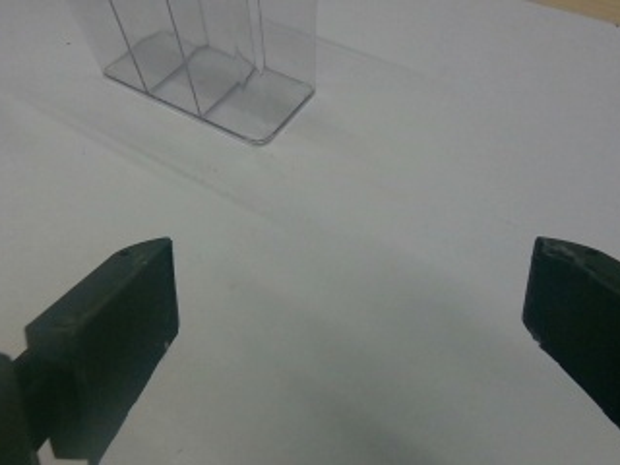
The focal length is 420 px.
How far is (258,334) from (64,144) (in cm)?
15.4

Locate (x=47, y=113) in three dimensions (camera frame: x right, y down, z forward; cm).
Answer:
(-15.1, -6.9, 24.0)

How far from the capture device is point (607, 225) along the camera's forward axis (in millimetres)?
200

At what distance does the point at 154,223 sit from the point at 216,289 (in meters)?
0.05

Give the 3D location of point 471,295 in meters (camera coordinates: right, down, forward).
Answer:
(0.069, 0.027, 0.178)

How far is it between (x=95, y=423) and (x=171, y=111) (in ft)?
0.68

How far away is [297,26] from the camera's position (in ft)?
0.65

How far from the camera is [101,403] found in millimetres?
66

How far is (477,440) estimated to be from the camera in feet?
0.48

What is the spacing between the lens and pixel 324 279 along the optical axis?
182 mm

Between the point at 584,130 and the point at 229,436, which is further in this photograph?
the point at 584,130

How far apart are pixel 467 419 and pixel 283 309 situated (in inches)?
3.15

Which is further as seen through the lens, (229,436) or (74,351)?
(229,436)

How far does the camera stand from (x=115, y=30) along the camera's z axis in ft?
0.71

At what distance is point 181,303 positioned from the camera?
0.574ft

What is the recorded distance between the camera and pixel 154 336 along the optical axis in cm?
8.3

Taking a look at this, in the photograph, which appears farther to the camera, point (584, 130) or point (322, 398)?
point (584, 130)
